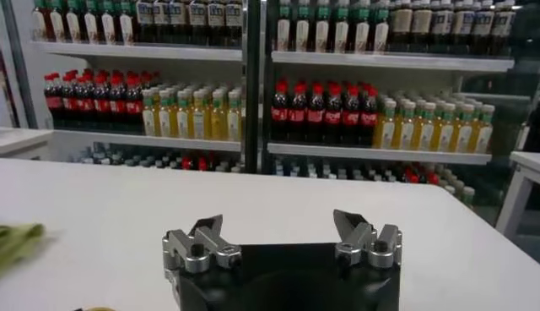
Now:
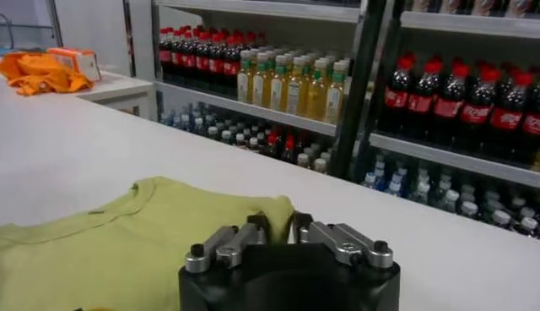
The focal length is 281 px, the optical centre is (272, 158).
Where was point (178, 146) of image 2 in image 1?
[122, 176]
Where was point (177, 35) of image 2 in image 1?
[66, 81]
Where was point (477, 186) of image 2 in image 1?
[346, 167]
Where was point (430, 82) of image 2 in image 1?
[301, 99]
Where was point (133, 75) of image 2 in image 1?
[20, 127]
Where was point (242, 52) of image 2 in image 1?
[143, 92]
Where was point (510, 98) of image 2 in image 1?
[349, 104]
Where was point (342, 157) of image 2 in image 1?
[249, 168]
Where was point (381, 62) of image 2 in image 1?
[264, 89]
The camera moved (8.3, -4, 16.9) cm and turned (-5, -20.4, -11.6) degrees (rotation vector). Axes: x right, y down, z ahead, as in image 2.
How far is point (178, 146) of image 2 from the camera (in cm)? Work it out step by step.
In image 1: (122, 176)
Lens distortion: small
Corrected for the turn = (122, 176) rotated by (5, 20.4, 11.6) degrees = (235, 133)
Shift in x = 235 - 178 = 57 px
Pixels from centre = 235 - 272 = -37 px
Depth = (focal length * move right - pixels from centre * move ahead) / shift = (281 * 8.3 - (-37) * 16.9) / 57 = (2332.3 - (-625.3)) / 57 = 2957.6 / 57 = 51.9 cm
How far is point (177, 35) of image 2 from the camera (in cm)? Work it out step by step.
In image 1: (66, 81)
Lens distortion: small
Corrected for the turn = (66, 81) rotated by (5, 20.4, 11.6) degrees = (206, 42)
Shift in x = 206 - 177 = 29 px
Pixels from centre = 206 - 272 = -66 px
Depth = (focal length * move right - pixels from centre * move ahead) / shift = (281 * 8.3 - (-66) * 16.9) / 29 = (2332.3 - (-1115.4)) / 29 = 3447.7 / 29 = 118.9 cm
